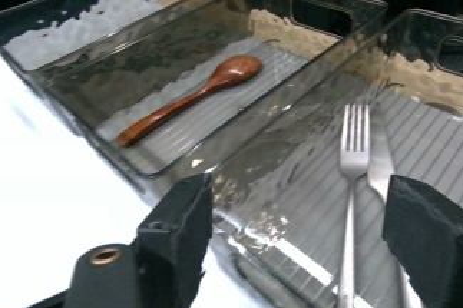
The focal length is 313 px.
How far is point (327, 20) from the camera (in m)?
0.33
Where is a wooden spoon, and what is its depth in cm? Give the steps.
Pixel: (195, 96)
Opposite edges: (119, 135), (257, 58)
Size in pixels = √((257 - 119)² + (135 - 58)²) = 158 px
True size ≈ 16.9 cm
Distance = focal length × true size / size in pixels = 313 × 16.9 / 158 = 33.5 cm
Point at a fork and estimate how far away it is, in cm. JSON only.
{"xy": [351, 215], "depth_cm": 22.5}
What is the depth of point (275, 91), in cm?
20.9
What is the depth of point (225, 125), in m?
0.19
